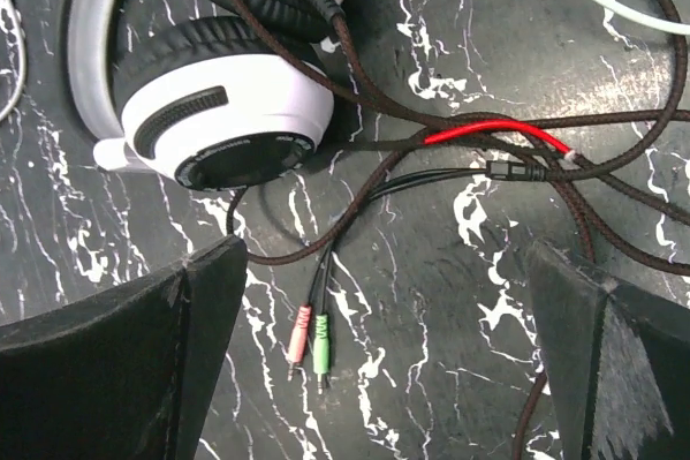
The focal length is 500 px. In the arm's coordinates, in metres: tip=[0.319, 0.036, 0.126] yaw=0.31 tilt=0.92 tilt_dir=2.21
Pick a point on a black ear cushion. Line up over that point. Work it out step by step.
Black ear cushion: at (288, 15)
Where the gripper would land: (480, 217)
Gap right in the picture: about -0.066 m
Gap up in the picture: about 0.092 m
Picture right, in the arm's axes = (cos(yaw), sin(yaw)) = (cos(0.31), sin(0.31)) = (0.952, 0.305)
Picture up, in the arm's axes = (-sin(yaw), cos(yaw)) = (-0.305, 0.952)
Move = gap right * picture right + gap up * picture up = -0.066 * (0.952, 0.305) + 0.092 * (-0.305, 0.952) = (-0.091, 0.067) m
Goal = tip + move = (0.319, 0.036) + (-0.091, 0.067) = (0.228, 0.103) m
Length of the move = sqrt((-0.091)^2 + 0.067^2) = 0.113 m
Already lined up (within 0.02 m)? 0.113 >= 0.02, so no
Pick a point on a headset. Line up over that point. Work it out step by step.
Headset: at (206, 114)
Where the gripper would land: (480, 217)
Gap right in the picture: about -0.092 m
Gap up in the picture: about 0.047 m
Picture right, in the arm's axes = (cos(yaw), sin(yaw)) = (cos(0.31), sin(0.31)) = (0.952, 0.305)
Picture up, in the arm's axes = (-sin(yaw), cos(yaw)) = (-0.305, 0.952)
Move = gap right * picture right + gap up * picture up = -0.092 * (0.952, 0.305) + 0.047 * (-0.305, 0.952) = (-0.102, 0.017) m
Goal = tip + move = (0.319, 0.036) + (-0.102, 0.017) = (0.217, 0.053) m
Length of the move = sqrt((-0.102)^2 + 0.017^2) = 0.103 m
Already lined up (within 0.02 m)? 0.103 >= 0.02, so no
